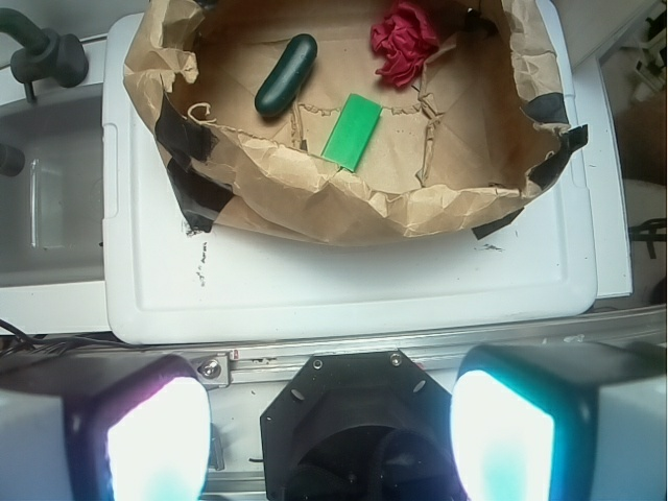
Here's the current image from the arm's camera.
depth of the spot at pixel (524, 328)
[m] A rough figure will do. Reply in plain English.
Roughly 0.27 m.

Where in the image can you see the pickle?
(287, 74)

i need the depth for the spot at pixel (65, 240)
[m] A rough figure will do. Reply in plain English.
I'd estimate 0.29 m.

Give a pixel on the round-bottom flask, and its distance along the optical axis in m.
I can't find the round-bottom flask in this picture.

